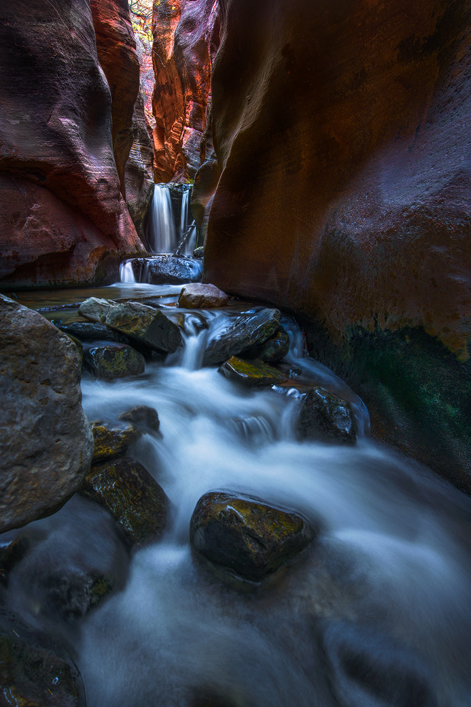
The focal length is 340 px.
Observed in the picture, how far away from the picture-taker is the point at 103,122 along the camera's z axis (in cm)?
745

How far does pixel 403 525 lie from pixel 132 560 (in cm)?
156

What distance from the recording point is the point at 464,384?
2.20m

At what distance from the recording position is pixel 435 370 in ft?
7.76

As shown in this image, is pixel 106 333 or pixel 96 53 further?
pixel 96 53

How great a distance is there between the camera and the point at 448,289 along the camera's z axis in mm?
2266

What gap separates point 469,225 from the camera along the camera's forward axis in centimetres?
216

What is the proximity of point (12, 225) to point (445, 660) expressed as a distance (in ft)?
23.3

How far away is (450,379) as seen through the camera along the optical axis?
2279 millimetres

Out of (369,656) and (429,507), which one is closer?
(369,656)

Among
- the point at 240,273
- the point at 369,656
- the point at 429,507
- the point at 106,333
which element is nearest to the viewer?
the point at 369,656

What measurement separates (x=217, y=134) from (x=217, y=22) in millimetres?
4044

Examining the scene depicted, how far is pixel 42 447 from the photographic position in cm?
119

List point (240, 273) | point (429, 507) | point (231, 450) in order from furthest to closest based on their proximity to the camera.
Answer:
point (240, 273)
point (231, 450)
point (429, 507)

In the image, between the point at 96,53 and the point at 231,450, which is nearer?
the point at 231,450

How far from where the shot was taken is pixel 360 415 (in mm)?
2986

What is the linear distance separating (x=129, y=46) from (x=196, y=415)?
10.2m

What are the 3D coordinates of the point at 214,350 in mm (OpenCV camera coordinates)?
(-240, -35, 3926)

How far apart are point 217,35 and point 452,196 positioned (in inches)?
361

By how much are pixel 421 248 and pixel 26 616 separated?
297cm

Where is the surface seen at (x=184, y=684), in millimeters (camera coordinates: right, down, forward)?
(-186, 1209, 1261)

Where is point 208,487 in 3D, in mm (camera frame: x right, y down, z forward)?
(-172, 868, 2240)

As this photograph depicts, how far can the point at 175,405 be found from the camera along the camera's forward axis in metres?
3.02
